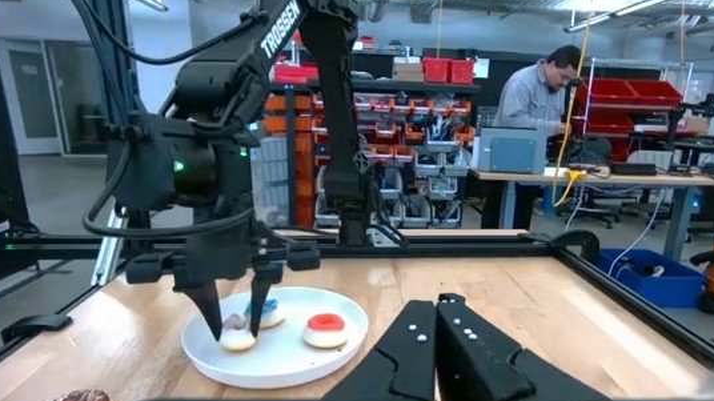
Operator: how far to strafe and how far to raise or lower to aim at the tiny red donut near column 328, row 321
(A) right by 80 mm and down by 195 mm
(B) left by 80 mm and up by 195 mm
(C) left by 80 mm and down by 195 mm
(D) right by 80 mm and up by 195 mm
Robot: (C) left by 80 mm and down by 195 mm
Operator: what's the in-plane offset to the white plate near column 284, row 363 from the tool tip's line
(A) left by 116 mm and down by 207 mm
(B) right by 116 mm and down by 207 mm
(C) right by 116 mm and up by 207 mm
(D) left by 116 mm and up by 207 mm
Robot: (A) left by 116 mm and down by 207 mm
Operator: In the direction the gripper is pointing, how far off is the tiny red donut near column 328, row 321?
(A) 310 mm
(B) 79 mm
(C) 157 mm
(D) 40 mm
Robot: (A) 310 mm
